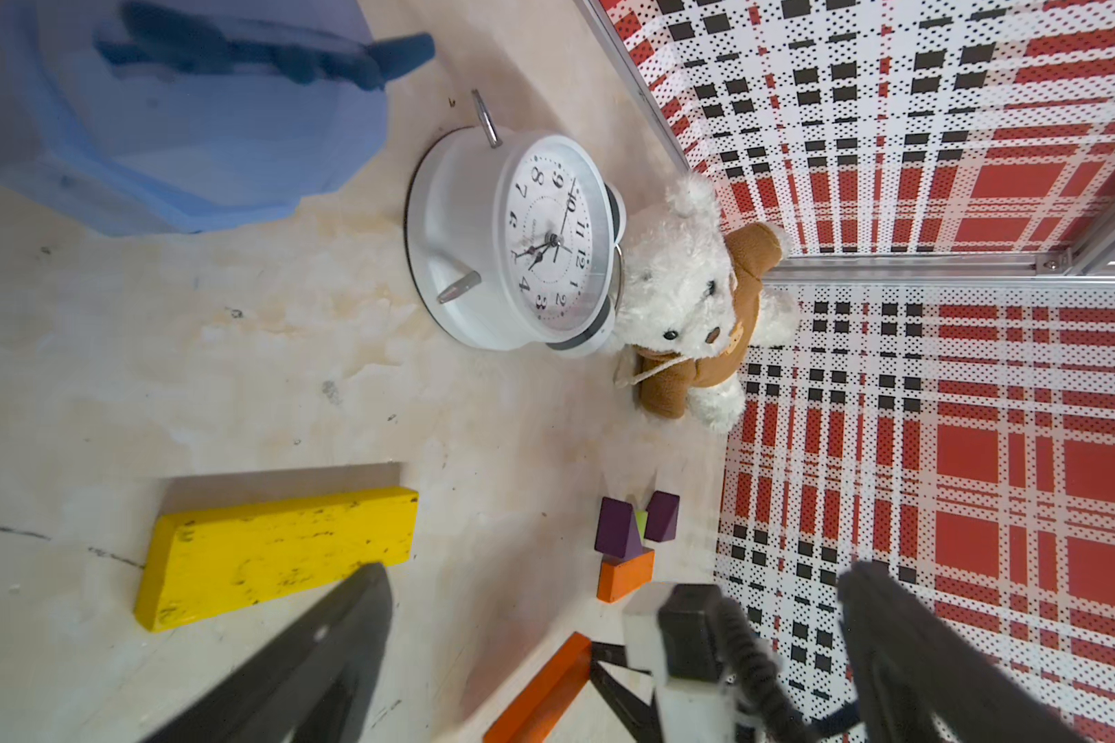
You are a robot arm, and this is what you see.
Q: With left and right reversed by mistake, which of the orange bar at (535, 710) or the yellow block at (229, 558) would be picked as 'the one on the left'?
A: The orange bar.
Q: A robot computes the horizontal offset from the orange bar at (535, 710) to the yellow block at (229, 558) in image pixels, with x increasing rightward. Is that offset positive or negative?
A: Negative.
Q: Suppose a radar at the camera lens pinged once. Would the echo off the orange bar at (535, 710) arrive before the echo off the yellow block at (229, 558)?
A: No.
